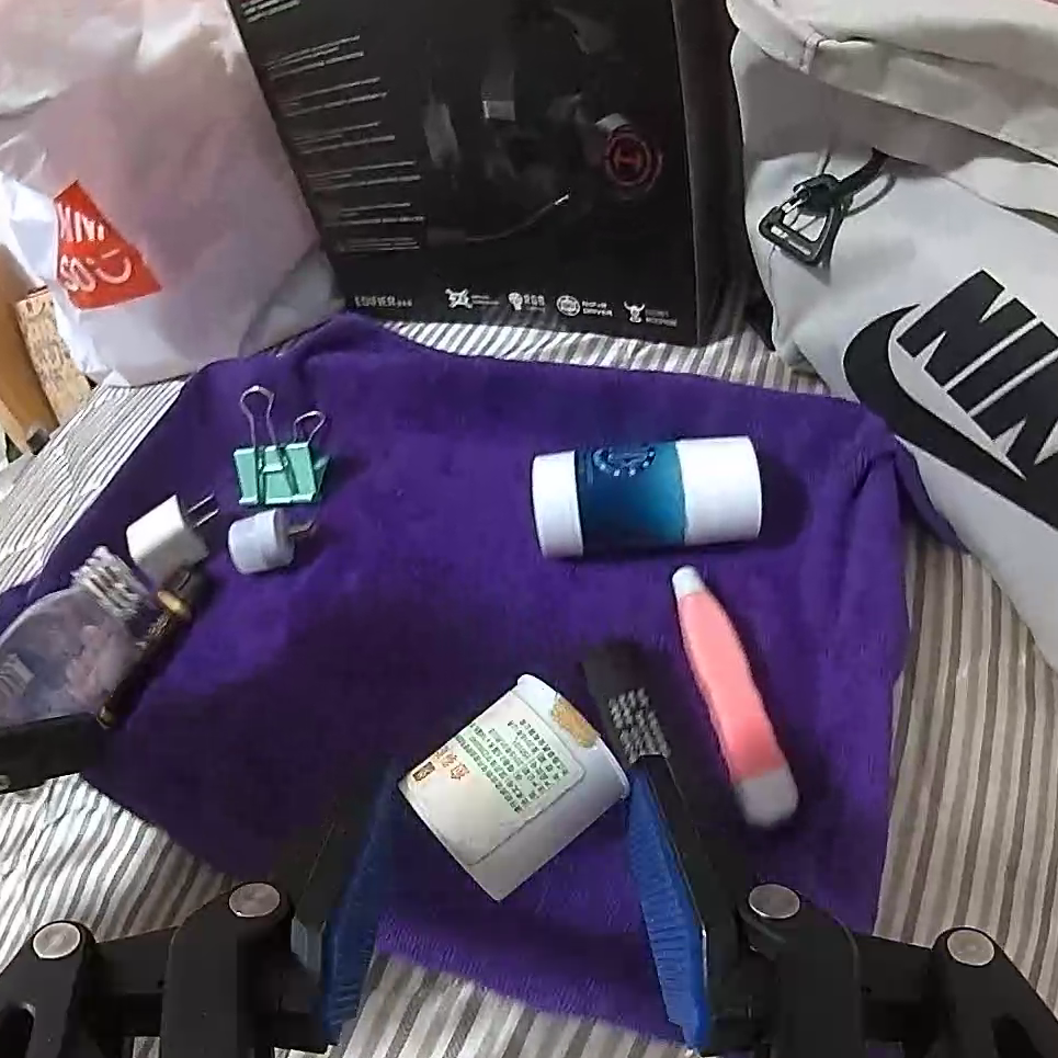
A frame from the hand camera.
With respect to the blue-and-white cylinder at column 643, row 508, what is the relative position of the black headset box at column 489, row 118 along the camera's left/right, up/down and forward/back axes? 52 mm to the left; 178 mm up; 25 mm forward
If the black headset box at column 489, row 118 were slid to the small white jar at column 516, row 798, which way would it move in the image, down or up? Down
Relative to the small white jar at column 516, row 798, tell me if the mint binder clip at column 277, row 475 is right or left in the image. Left
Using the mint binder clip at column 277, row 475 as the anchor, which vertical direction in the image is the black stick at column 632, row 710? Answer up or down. Down
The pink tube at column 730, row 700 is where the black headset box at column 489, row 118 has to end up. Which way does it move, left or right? Right
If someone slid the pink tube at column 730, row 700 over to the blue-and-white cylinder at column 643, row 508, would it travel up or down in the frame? Up
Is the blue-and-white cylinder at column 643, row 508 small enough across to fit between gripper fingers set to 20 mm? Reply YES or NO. NO
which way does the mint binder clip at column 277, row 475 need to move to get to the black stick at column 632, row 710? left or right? Right
